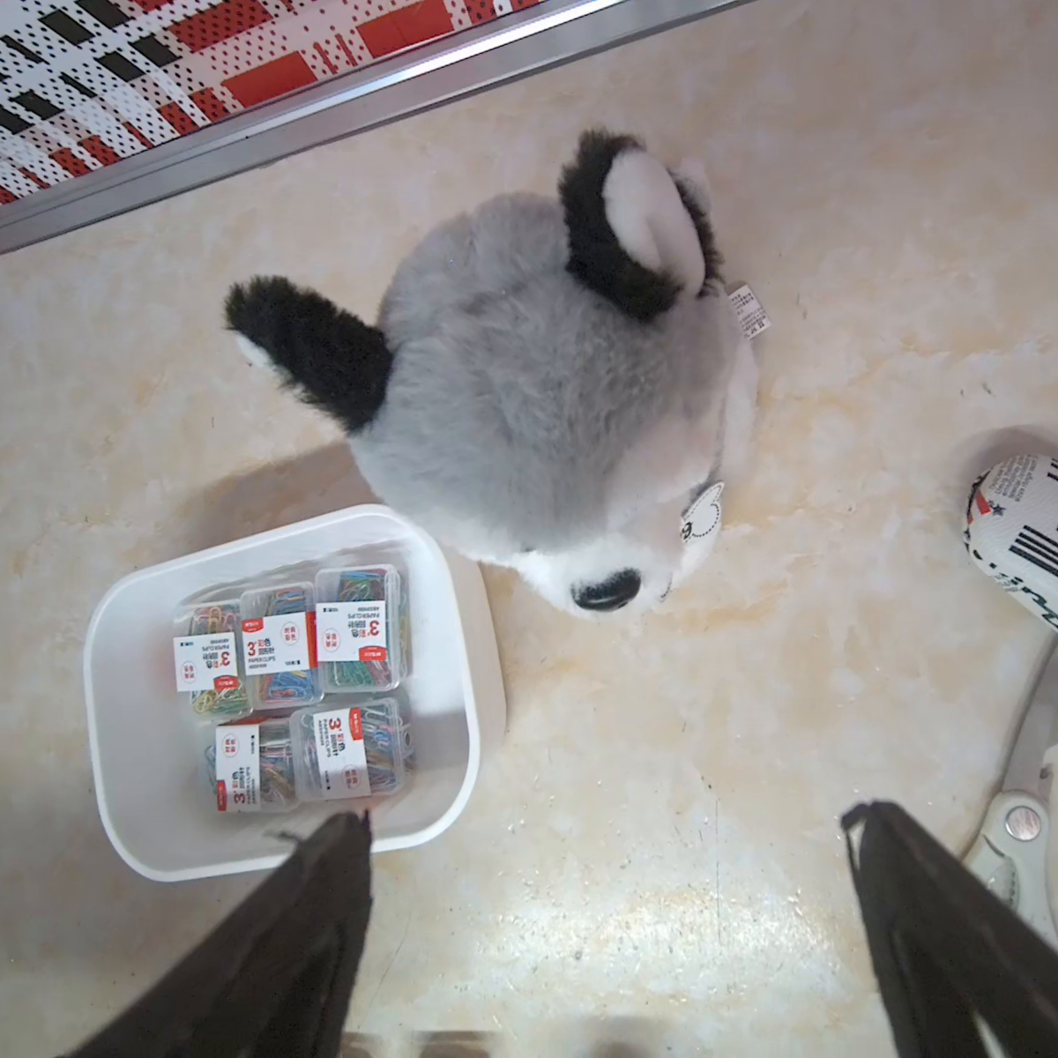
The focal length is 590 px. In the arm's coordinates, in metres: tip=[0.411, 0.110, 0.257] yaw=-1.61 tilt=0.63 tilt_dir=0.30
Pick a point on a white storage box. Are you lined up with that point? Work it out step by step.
White storage box: pixel (175, 839)
Spot straight below the gripper: (714, 676)
Error right in the image ~ -0.315 m
Error up in the image ~ -0.095 m
Image right, in the arm's axes = (cos(yaw), sin(yaw)) = (cos(-1.61), sin(-1.61)) = (-0.039, -0.999)
Image up, in the arm's axes = (-sin(yaw), cos(yaw)) = (0.999, -0.039)
Move = error right * image right + error up * image up = -0.315 * (-0.039, -0.999) + (-0.095) * (0.999, -0.039) = (-0.083, 0.318) m
New position = tip + move = (0.411, 0.110) + (-0.083, 0.318) = (0.328, 0.428) m
Length of the move = sqrt((-0.083)**2 + 0.318**2) = 0.329 m
Lined up (within 0.02 m)? 0.329 >= 0.02, so no
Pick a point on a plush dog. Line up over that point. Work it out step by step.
Plush dog: pixel (540, 398)
Spot straight below the gripper: (714, 676)
Error right in the image ~ -0.024 m
Error up in the image ~ 0.081 m
Image right, in the arm's axes = (cos(yaw), sin(yaw)) = (cos(-1.61), sin(-1.61)) = (-0.039, -0.999)
Image up, in the arm's axes = (-sin(yaw), cos(yaw)) = (0.999, -0.039)
Move = error right * image right + error up * image up = -0.024 * (-0.039, -0.999) + 0.081 * (0.999, -0.039) = (0.082, 0.021) m
New position = tip + move = (0.411, 0.110) + (0.082, 0.021) = (0.493, 0.131) m
Length of the move = sqrt(0.082**2 + 0.021**2) = 0.085 m
Lined up before moving (within 0.02 m)? 0.085 >= 0.02, so no
